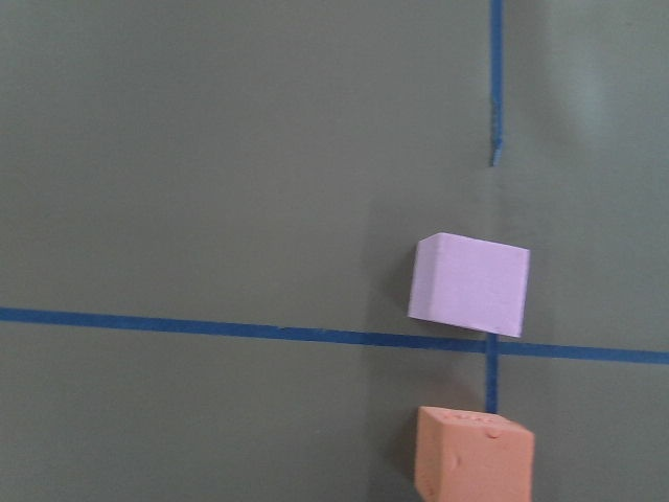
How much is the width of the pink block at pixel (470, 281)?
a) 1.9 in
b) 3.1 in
b) 3.1 in
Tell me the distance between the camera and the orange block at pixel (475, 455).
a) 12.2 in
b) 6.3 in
a) 12.2 in
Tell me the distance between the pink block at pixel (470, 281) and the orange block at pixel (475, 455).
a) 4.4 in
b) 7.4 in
a) 4.4 in
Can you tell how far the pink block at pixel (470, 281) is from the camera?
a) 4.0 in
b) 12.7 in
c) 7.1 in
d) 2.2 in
b) 12.7 in
